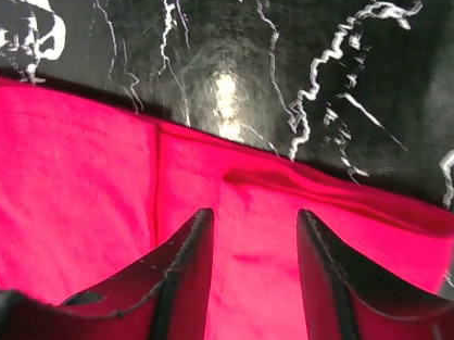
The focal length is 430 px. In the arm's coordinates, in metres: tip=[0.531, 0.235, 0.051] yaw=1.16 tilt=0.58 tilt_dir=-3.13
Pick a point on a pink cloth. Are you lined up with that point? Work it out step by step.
Pink cloth: pixel (78, 181)
Spot straight below the gripper: (273, 187)
Gap right in the picture ~ -0.098 m
Gap up in the picture ~ -0.009 m
Picture right, in the arm's axes = (cos(yaw), sin(yaw)) = (cos(1.16), sin(1.16)) = (0.399, 0.917)
Picture up, in the arm's axes = (-sin(yaw), cos(yaw)) = (-0.917, 0.399)
Move = gap right * picture right + gap up * picture up = -0.098 * (0.399, 0.917) + (-0.009) * (-0.917, 0.399) = (-0.031, -0.093) m
New position = tip + move = (0.531, 0.235) + (-0.031, -0.093) = (0.500, 0.142) m
Length of the move = sqrt((-0.031)**2 + (-0.093)**2) = 0.098 m
Lined up (within 0.02 m)? 0.098 >= 0.02, so no
